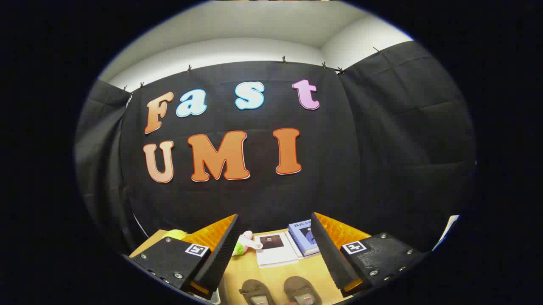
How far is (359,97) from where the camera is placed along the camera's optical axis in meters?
0.826

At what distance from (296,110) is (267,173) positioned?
0.499 meters

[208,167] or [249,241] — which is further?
[208,167]

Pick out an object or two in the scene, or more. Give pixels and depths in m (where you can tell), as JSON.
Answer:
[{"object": "light wooden table", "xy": [246, 271]}, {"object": "small plush toy", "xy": [245, 243], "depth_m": 0.463}, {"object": "white book", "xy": [275, 250], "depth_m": 0.478}, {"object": "blue book", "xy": [304, 237], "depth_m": 0.474}]

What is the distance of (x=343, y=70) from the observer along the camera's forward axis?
2.946 ft

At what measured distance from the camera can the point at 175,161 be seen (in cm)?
73.0

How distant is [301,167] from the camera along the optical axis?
2.751ft

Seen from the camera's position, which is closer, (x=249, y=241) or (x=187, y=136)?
(x=249, y=241)

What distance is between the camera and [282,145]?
0.829 m

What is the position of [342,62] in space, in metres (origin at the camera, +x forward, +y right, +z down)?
(0.920, 0.654, -1.069)

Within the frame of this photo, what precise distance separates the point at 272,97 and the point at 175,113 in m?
0.686

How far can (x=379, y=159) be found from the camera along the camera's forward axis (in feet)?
2.413

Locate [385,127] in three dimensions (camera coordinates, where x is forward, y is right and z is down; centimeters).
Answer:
(67.3, 72.0, -22.8)

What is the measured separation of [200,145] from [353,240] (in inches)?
34.17

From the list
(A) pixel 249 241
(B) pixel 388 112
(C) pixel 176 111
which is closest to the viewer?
(A) pixel 249 241

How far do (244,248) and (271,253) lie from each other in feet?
0.389

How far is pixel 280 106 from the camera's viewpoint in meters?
0.840

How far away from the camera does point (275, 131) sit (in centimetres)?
82.8
